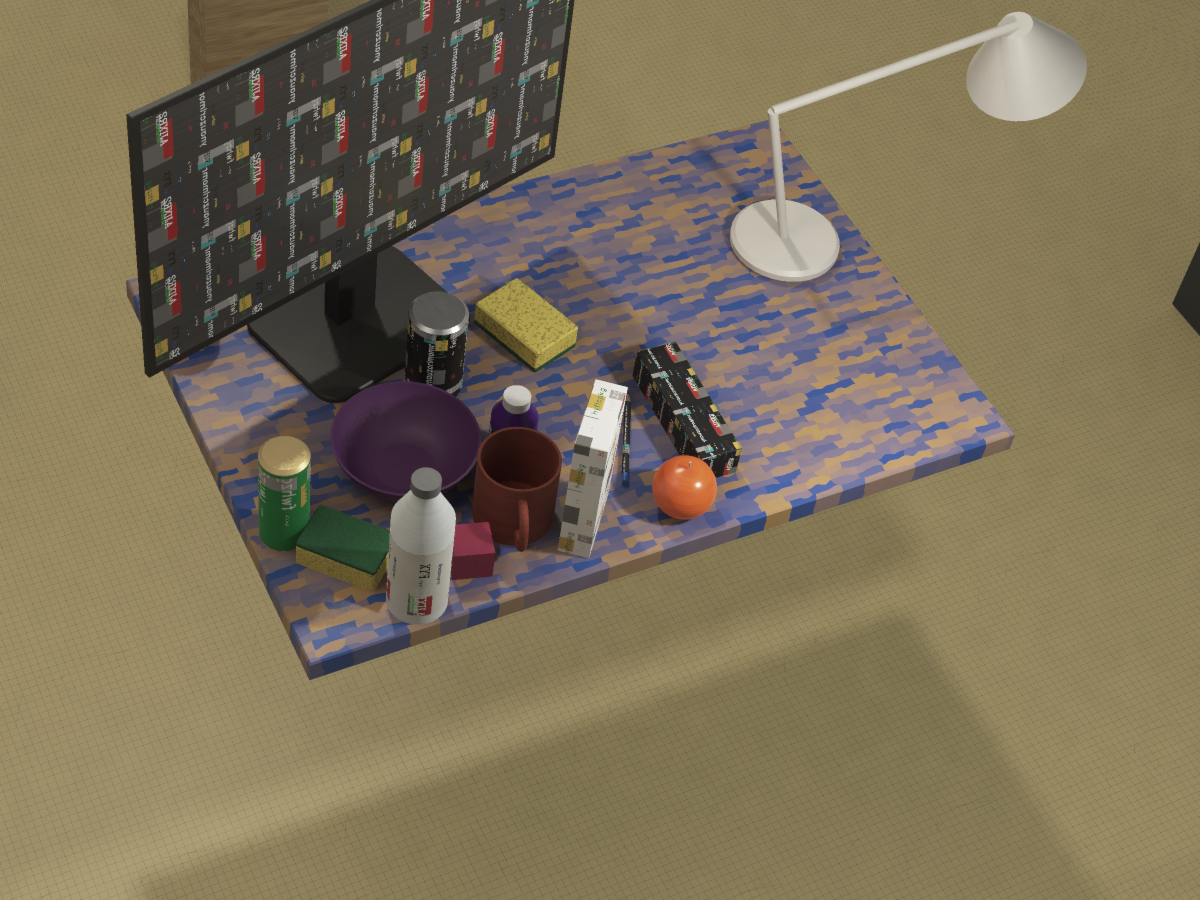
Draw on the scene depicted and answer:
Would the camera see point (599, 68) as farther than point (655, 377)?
Yes

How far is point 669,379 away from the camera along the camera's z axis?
2.44m

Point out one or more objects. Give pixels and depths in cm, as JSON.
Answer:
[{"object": "monitor", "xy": [334, 178], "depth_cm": 227.9}, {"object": "box", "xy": [592, 468], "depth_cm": 220.3}]

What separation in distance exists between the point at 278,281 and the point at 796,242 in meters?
0.67

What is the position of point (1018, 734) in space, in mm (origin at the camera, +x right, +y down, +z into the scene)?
(619, 421, 3185)

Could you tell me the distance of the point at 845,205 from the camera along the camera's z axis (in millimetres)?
3896

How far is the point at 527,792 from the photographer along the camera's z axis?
302.7 cm

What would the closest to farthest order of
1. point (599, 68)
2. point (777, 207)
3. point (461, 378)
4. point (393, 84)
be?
point (393, 84), point (461, 378), point (777, 207), point (599, 68)

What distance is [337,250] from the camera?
2366 mm

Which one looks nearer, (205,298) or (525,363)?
(205,298)

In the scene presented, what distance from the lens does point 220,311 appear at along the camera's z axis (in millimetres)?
2283

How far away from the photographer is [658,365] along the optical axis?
8.040 feet

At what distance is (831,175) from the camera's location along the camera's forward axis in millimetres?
3945

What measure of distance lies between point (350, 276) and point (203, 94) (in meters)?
0.42

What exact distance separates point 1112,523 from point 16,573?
5.626ft

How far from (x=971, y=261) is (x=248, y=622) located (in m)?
1.48

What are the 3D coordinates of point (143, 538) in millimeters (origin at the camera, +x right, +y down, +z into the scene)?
(-687, 133, 3238)

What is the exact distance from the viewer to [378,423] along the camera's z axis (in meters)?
2.38
